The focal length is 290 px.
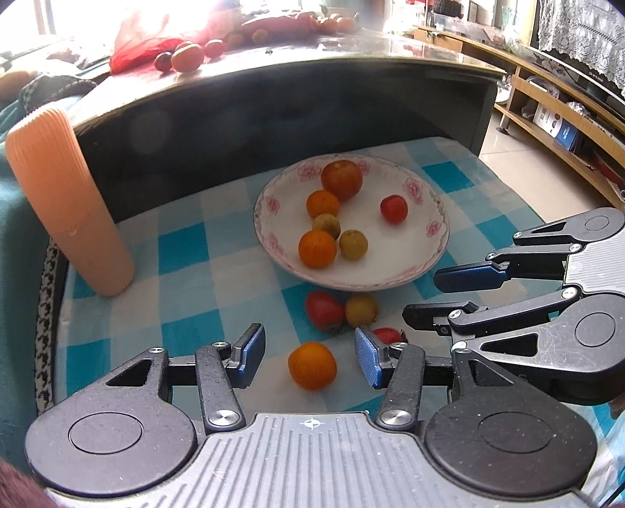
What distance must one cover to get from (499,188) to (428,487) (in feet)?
1.32

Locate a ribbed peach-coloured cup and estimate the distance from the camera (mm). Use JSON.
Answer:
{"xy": [66, 203], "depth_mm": 156}

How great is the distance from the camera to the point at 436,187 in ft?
1.08

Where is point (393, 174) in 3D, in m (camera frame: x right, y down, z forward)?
(0.091, -0.099, 0.304)

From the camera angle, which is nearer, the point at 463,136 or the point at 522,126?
the point at 463,136

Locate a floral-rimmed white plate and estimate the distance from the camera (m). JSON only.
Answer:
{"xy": [436, 234], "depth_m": 0.249}

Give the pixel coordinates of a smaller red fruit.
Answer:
(387,335)

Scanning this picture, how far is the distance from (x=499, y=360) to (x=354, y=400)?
0.12m

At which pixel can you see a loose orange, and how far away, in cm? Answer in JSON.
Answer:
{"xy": [313, 366], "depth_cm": 18.3}

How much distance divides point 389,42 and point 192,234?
423 mm

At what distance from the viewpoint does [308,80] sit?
0.854 feet

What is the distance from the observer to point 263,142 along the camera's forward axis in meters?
0.31

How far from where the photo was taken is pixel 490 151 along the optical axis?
37.52 inches

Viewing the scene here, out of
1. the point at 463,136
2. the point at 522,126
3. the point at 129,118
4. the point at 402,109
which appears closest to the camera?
the point at 129,118

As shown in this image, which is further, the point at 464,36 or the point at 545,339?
the point at 464,36

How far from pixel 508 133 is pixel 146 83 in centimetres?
145.2

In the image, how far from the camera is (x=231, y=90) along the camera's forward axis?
241 millimetres

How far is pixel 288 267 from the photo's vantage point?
22.2 centimetres

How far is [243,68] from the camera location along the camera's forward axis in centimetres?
22.5

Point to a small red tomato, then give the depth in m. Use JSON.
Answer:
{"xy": [393, 208], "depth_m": 0.271}

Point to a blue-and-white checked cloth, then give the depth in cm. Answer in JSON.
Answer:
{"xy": [188, 249], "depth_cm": 27.9}

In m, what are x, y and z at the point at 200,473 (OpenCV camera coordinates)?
(-0.019, 0.035, 0.037)

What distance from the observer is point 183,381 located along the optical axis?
9.4 centimetres
